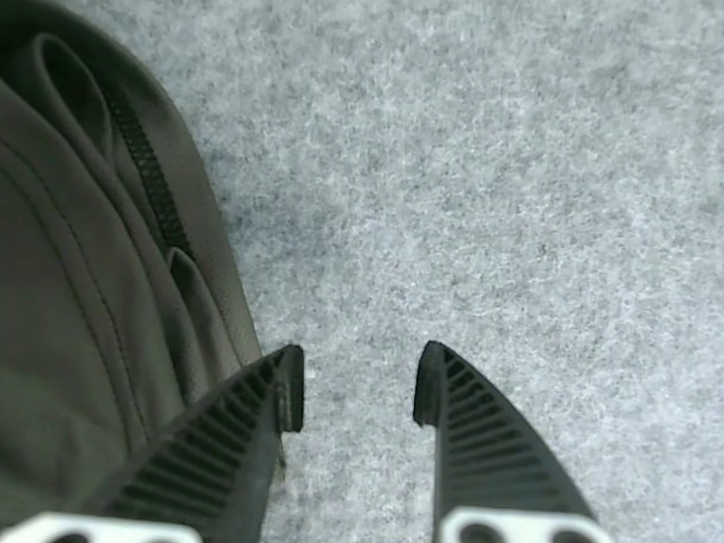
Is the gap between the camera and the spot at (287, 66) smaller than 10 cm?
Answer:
no
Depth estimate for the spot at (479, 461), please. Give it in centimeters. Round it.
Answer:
Close to 9 cm.
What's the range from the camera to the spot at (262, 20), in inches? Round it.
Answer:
About 6 in.
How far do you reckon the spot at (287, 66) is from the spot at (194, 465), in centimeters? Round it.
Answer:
Estimated: 12 cm.
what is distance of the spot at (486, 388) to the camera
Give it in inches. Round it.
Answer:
Roughly 4 in.
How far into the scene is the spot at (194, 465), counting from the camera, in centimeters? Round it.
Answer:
I'd say 9 cm.
